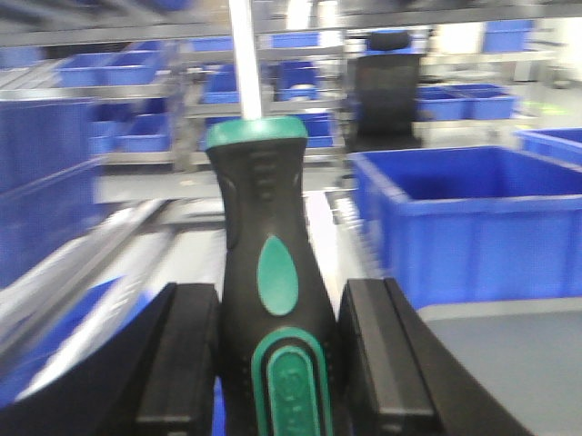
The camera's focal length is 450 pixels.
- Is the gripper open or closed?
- The gripper is closed around a black and green handle.
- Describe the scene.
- A black and green handle with a metal shaft stands upright in the foreground, between dark gripper fingers. Behind it is a blurry rack of metal rails and shelves holding many blue bins. A larger blue bin sits on the right above a grey surface.
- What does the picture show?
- A gripper holds a tool with a black and green handle in front of shelves of blue bins.
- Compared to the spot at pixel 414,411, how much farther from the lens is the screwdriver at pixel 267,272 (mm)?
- 34 mm
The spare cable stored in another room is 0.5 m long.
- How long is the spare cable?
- The spare cable is 0.5 m long.
